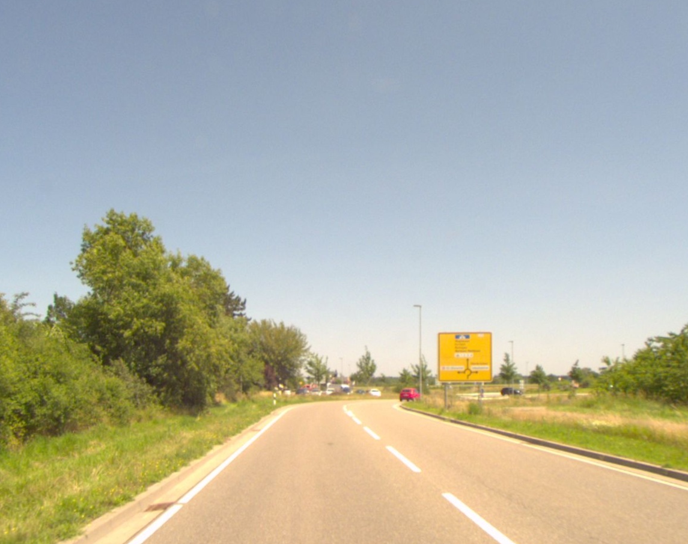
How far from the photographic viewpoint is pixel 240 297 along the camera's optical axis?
62.7m

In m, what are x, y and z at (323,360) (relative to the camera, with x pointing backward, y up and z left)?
(-68.84, -11.36, 2.88)

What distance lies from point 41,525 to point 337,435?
12.4 m

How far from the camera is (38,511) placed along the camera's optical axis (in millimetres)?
6383

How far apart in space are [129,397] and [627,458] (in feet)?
51.4

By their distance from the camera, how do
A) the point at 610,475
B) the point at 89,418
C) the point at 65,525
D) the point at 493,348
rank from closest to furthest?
1. the point at 65,525
2. the point at 610,475
3. the point at 89,418
4. the point at 493,348

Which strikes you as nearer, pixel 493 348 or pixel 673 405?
pixel 493 348

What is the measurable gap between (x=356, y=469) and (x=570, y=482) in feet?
12.8

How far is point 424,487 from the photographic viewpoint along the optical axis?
848 cm

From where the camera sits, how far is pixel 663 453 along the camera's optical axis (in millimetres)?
12244

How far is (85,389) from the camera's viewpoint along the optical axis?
16.3 m

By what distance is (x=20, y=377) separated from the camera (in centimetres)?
1258

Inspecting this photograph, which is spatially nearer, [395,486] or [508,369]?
[395,486]

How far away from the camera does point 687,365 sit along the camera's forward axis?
110ft

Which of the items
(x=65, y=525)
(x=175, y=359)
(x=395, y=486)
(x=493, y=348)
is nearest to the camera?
(x=65, y=525)

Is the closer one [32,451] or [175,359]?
[32,451]

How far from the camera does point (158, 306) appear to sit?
1049 inches

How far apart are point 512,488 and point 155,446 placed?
29.6ft

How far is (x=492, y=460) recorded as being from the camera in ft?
38.8

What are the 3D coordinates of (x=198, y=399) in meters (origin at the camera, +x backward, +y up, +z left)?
(-30.03, -7.21, 8.42)

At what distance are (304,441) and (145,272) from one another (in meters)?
15.6

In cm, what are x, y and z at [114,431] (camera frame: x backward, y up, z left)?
(-1720, -526, 777)

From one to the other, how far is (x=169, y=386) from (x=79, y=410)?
11784mm
